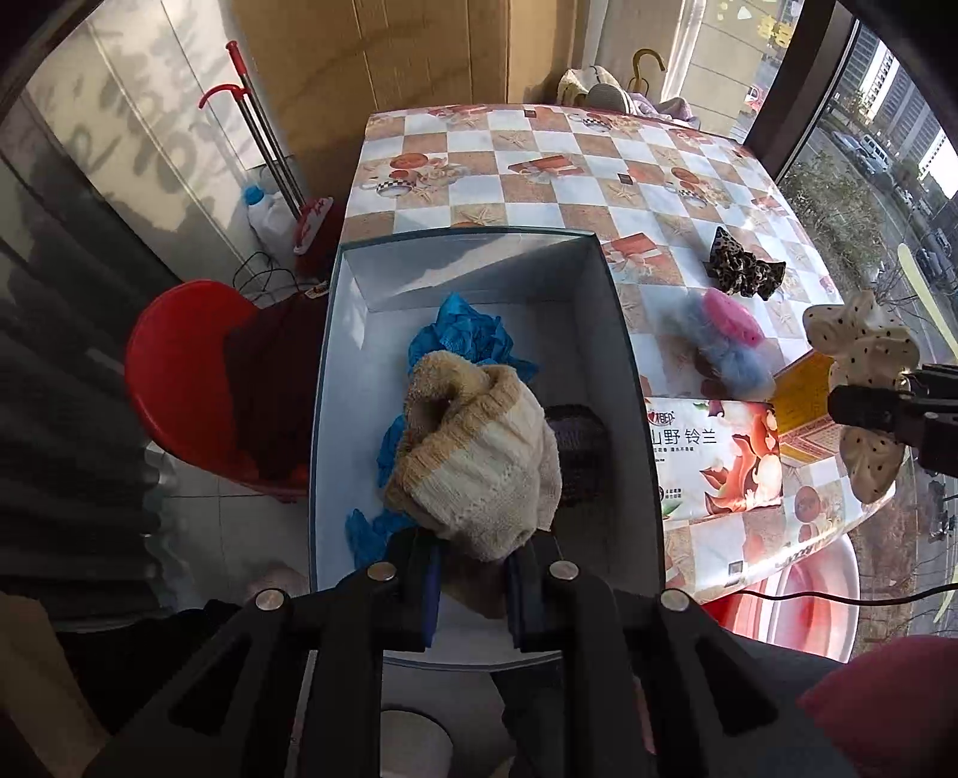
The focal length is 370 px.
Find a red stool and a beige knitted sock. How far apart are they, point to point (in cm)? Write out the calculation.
Red stool: pixel (180, 383), depth: about 44.1 cm
Beige knitted sock: pixel (479, 461), depth: about 8.8 cm
Difference across the image: about 45.3 cm
Depth difference = 44.1 - 8.8 = 35.3 cm
Straight-line distance = sqrt(difference across the image^2 + depth difference^2) = sqrt(45.3^2 + 35.3^2) = 57.4 cm
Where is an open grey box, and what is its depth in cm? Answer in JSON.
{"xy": [635, 383], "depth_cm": 21.8}
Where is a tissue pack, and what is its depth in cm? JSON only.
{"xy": [719, 455], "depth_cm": 23.2}
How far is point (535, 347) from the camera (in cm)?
33.1
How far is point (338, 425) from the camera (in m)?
0.248
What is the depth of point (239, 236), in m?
0.866
